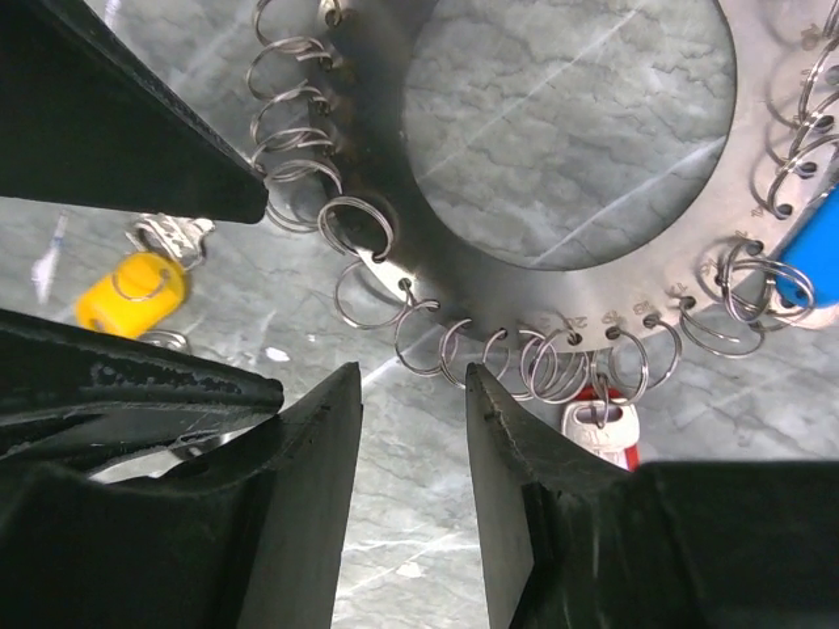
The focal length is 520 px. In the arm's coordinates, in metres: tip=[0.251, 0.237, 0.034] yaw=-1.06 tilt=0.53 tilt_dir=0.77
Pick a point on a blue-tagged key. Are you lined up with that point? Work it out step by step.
Blue-tagged key: pixel (814, 249)
Spot straight below the gripper: (424, 342)
Gap right in the image ≈ 0.110 m
Gap up in the image ≈ 0.036 m
Image right, in the arm's axes = (cos(yaw), sin(yaw)) = (cos(-1.06), sin(-1.06)) = (0.489, -0.872)
Image up, in the arm's axes = (-sin(yaw), cos(yaw)) = (0.872, 0.489)
Move = gap right × image right + gap up × image up = 0.110 × (0.489, -0.872) + 0.036 × (0.872, 0.489) = (0.085, -0.078) m
Goal = tip + move = (0.251, 0.237) + (0.085, -0.078) = (0.336, 0.159) m
Length of the move = √(0.085² + (-0.078)²) = 0.115 m
Lined up (within 0.02 m)? 0.115 ≥ 0.02, so no
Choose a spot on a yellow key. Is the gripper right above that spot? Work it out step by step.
Yellow key: pixel (144, 291)
Spot straight below the gripper: (424, 342)
Gap right in the image ≈ -0.093 m
Gap up in the image ≈ 0.016 m
Image right, in the arm's axes = (cos(yaw), sin(yaw)) = (cos(-1.06), sin(-1.06)) = (0.489, -0.872)
Image up, in the arm's axes = (-sin(yaw), cos(yaw)) = (0.872, 0.489)
Move = gap right × image right + gap up × image up = -0.093 × (0.489, -0.872) + 0.016 × (0.872, 0.489) = (-0.032, 0.089) m
Goal = tip + move = (0.251, 0.237) + (-0.032, 0.089) = (0.219, 0.326) m
Length of the move = √((-0.032)² + 0.089²) = 0.095 m
Lined up (within 0.02 m)? 0.095 ≥ 0.02, so no
